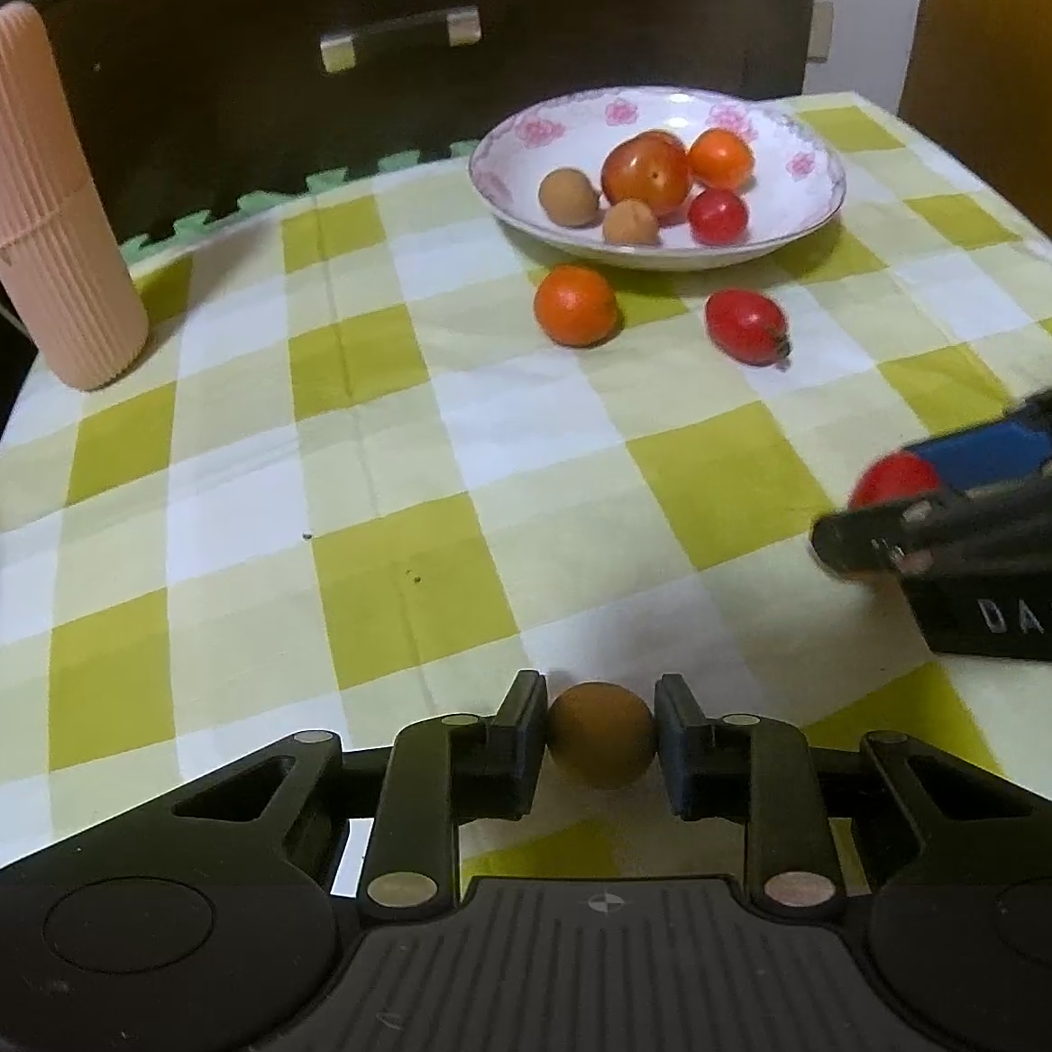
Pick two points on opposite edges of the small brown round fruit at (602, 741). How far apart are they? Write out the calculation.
Physical size ≈ 2.3 cm
Endpoints: (602, 682), (602, 788)
Apparent size = 788 - 682 = 106 px
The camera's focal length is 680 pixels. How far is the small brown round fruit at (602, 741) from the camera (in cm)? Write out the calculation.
Depth = focal length · physical size / apparent size = 680 · 2.3 / 106 = 14.8 cm
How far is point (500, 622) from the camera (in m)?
0.195
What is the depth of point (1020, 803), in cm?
7.1
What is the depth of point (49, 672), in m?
0.173
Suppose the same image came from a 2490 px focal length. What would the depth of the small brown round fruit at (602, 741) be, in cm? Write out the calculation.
Depth = focal length · physical size / apparent size = 2490 · 2.3 / 106 = 54.0 cm
